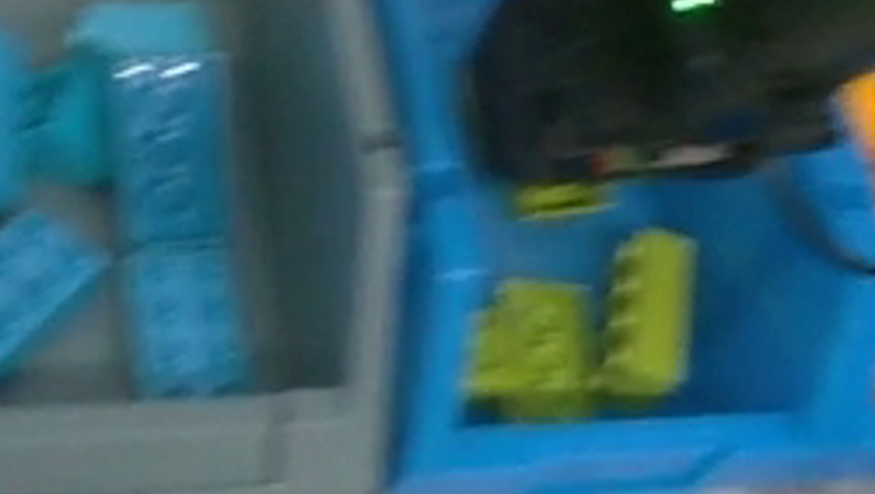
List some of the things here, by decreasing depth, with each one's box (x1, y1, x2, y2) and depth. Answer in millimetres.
1. green toy brick: [494, 280, 592, 420], 504 mm
2. green toy brick: [598, 228, 696, 403], 504 mm
3. green toy brick: [462, 305, 514, 406], 484 mm
4. blue toy brick: [66, 0, 217, 63], 478 mm
5. blue toy brick: [108, 56, 228, 249], 469 mm
6. blue toy brick: [21, 56, 108, 186], 460 mm
7. blue toy brick: [122, 245, 248, 399], 444 mm

